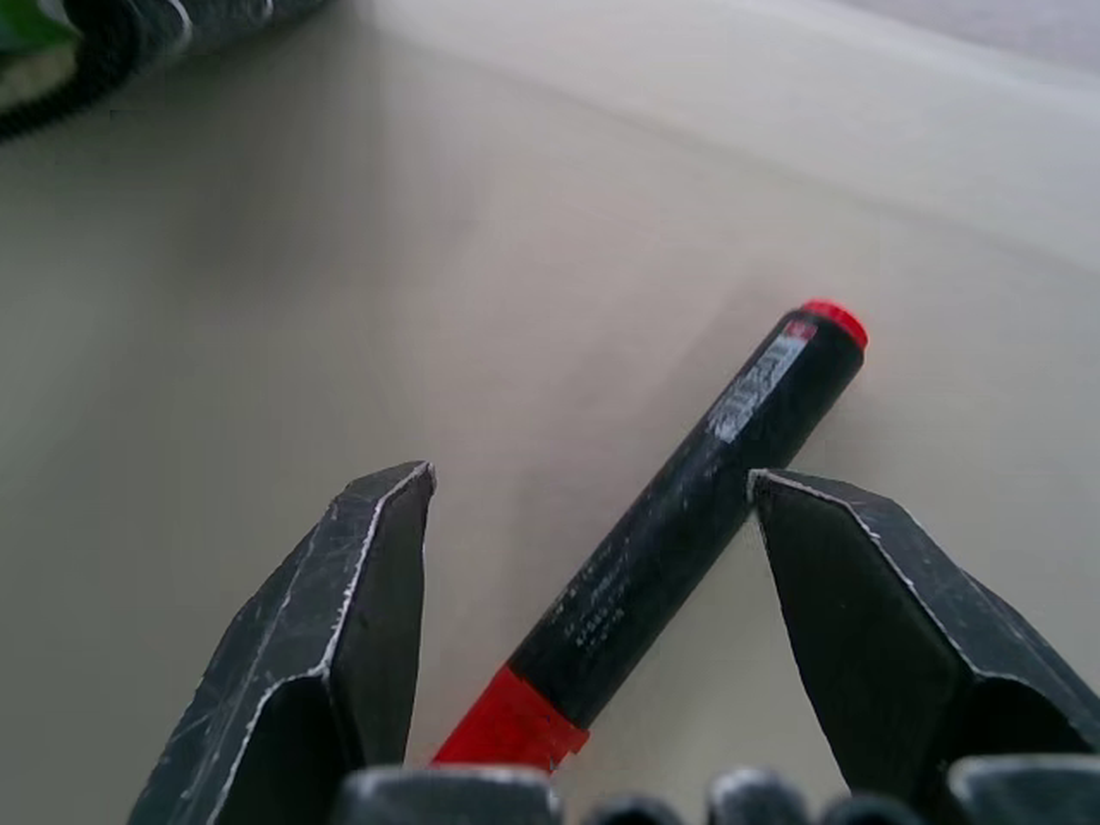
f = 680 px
How far away does the red marker sit from the point where this was shot? [inches] Round it. Write numbers in words.
five inches

Tell me the actual length of the red marker. [inches] Round it. Write numbers in words.
four inches

